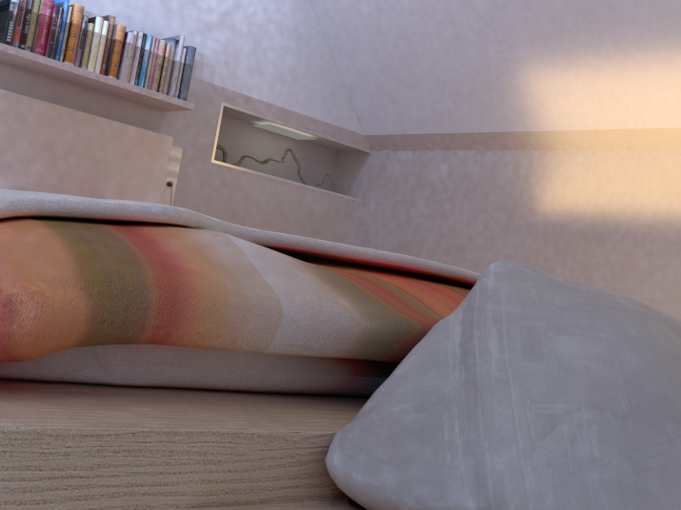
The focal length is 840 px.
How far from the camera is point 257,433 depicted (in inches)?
23.8

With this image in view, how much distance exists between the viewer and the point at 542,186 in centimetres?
389

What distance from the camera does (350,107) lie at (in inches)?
183

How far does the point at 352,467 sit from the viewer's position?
616 millimetres

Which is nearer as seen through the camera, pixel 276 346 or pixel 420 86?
pixel 276 346

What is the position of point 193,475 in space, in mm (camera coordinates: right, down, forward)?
(-100, 150, 572)

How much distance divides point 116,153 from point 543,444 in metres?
3.29

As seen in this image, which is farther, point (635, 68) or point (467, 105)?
point (467, 105)

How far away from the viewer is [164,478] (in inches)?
21.9

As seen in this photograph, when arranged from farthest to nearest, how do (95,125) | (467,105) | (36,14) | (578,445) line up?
(467,105) > (95,125) > (36,14) > (578,445)

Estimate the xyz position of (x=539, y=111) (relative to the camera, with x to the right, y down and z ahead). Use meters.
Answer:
(0.89, -0.64, 3.80)

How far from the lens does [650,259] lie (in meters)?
3.45

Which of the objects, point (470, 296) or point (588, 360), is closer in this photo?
point (588, 360)

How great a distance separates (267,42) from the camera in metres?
4.25

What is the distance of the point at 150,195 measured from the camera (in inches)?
149

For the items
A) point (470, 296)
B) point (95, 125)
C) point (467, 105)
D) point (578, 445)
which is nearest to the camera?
point (578, 445)

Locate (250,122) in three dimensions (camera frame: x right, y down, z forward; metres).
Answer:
(-0.49, -0.71, 4.53)

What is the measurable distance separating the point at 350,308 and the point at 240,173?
11.5ft

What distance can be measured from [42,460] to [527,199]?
3619 millimetres

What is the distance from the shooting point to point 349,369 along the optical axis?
32.8 inches

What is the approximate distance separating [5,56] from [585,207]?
248 centimetres

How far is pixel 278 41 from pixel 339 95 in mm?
486

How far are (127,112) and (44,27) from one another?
581 mm
